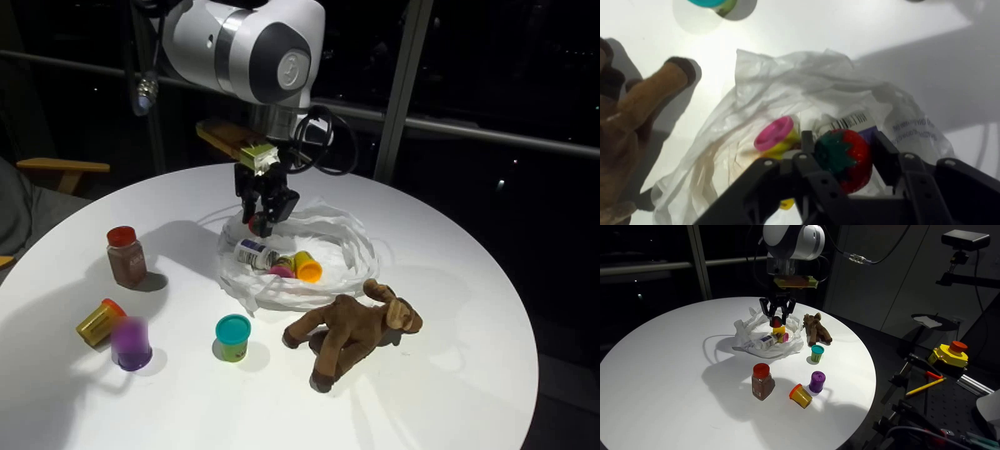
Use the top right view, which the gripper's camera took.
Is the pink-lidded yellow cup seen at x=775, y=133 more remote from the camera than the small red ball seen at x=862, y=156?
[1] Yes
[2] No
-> 1
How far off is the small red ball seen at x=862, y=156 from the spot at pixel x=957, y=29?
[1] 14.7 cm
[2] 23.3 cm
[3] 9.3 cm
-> 2
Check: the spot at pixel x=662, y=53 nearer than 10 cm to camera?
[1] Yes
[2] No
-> 2
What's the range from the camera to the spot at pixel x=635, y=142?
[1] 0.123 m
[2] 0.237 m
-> 2
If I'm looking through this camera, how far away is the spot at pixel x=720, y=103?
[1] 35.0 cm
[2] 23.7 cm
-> 2
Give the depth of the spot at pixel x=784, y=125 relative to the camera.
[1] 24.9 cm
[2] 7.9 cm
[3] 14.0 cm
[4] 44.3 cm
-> 1
